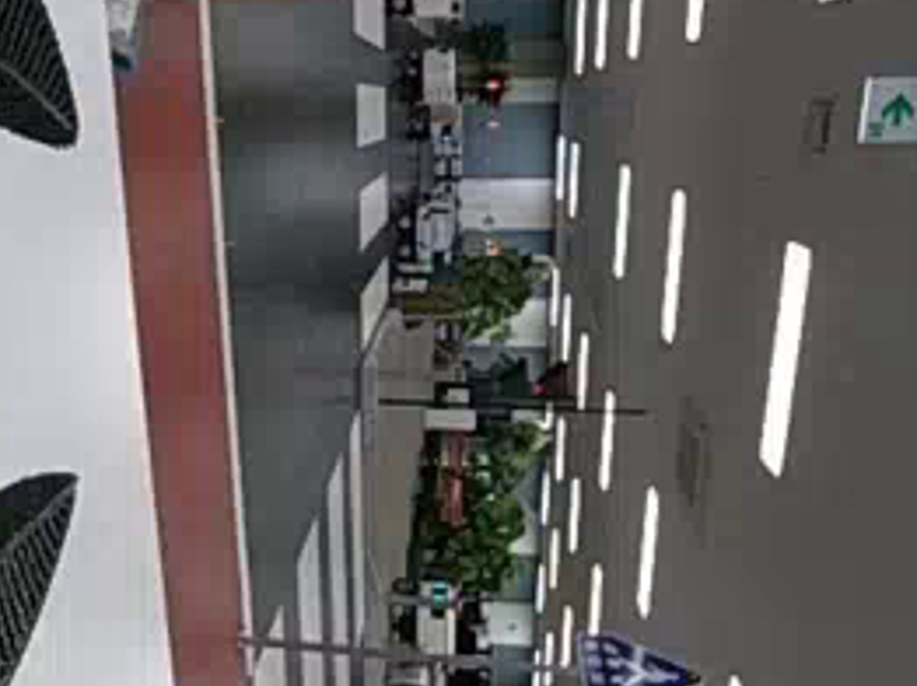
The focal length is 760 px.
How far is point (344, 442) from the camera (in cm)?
620.4
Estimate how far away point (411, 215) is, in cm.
1072.4
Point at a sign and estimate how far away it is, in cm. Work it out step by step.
Location: (635, 680)
Edges: (582, 679), (701, 679)
Apparent span = 701 - 582 = 119 px
Physical span: about 49.0 cm
Distance from the camera = focal length * physical span / apparent span = 760 * 49.0 / 119 = 312.9 cm
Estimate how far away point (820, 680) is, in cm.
353.7
